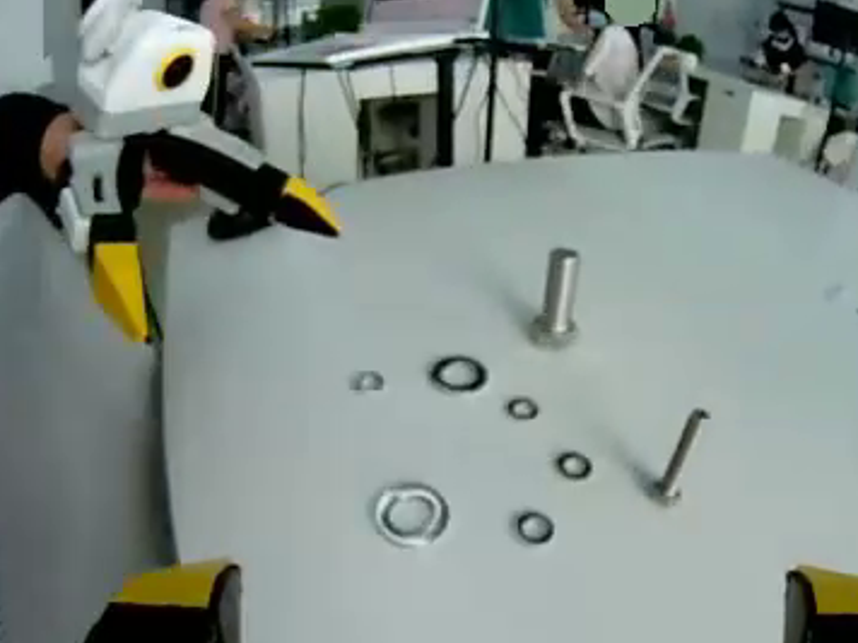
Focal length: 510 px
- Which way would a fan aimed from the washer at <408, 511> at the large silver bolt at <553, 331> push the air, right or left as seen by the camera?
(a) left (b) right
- b
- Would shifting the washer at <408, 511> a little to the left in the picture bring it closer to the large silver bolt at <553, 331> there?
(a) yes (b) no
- b
